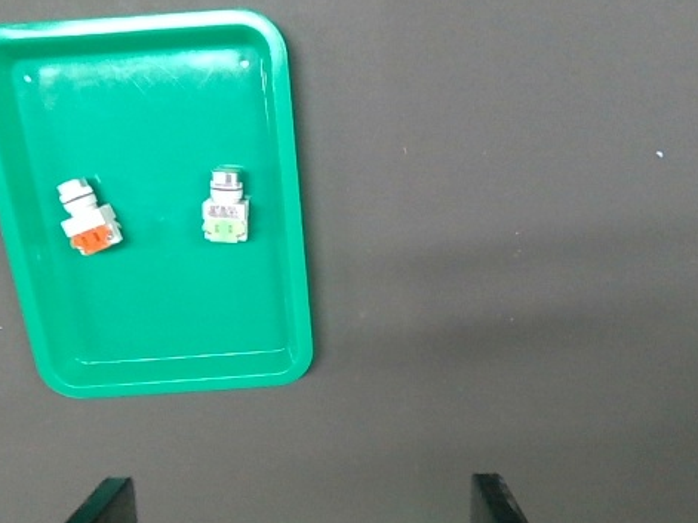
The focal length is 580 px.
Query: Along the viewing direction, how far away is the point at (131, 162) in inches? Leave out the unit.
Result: 20.5
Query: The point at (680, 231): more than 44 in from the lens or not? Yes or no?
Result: no
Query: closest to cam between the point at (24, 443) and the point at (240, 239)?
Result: point at (240, 239)
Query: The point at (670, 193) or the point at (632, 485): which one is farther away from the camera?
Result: point at (632, 485)
